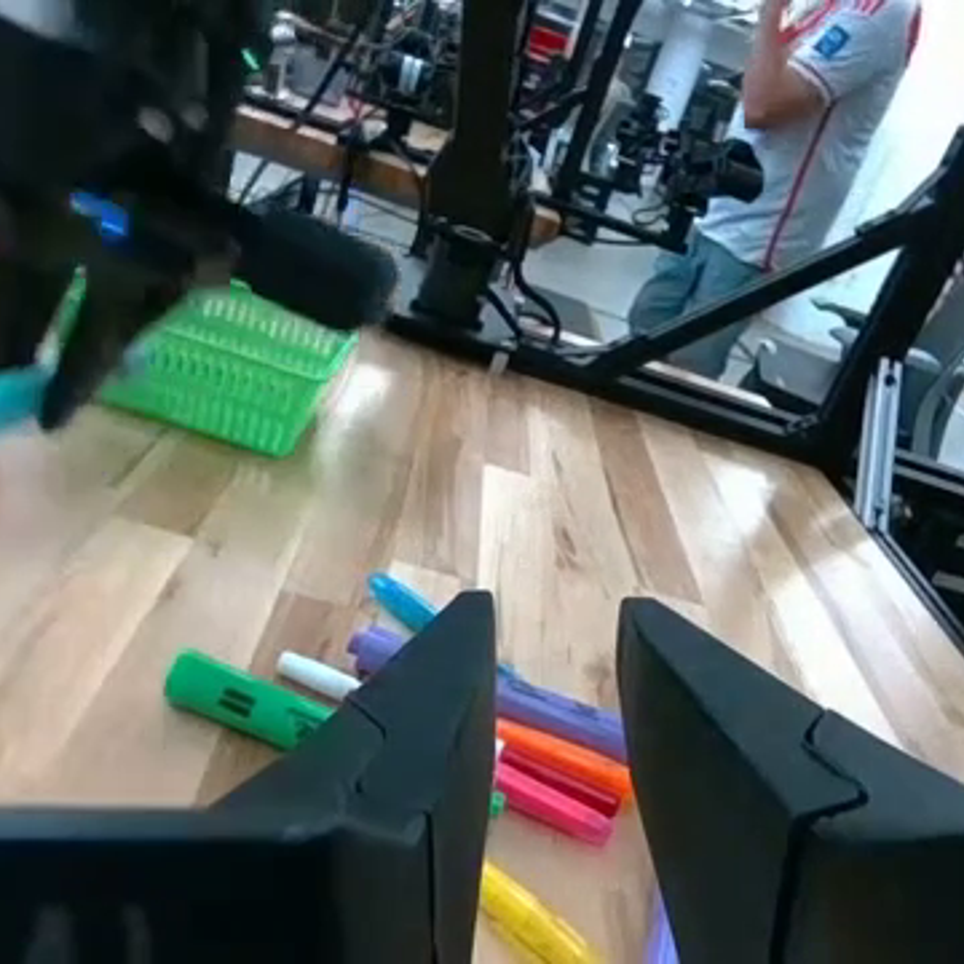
<question>If the robot shifts sideways to the camera's right, does it go away from or toward the green tray at pixel (239, 365)?
A. toward B. away from</question>
<answer>B</answer>
<question>To move the green tray at pixel (239, 365) away from the middle of the image, do I slide it right or left?
A. right B. left</question>
<answer>B</answer>
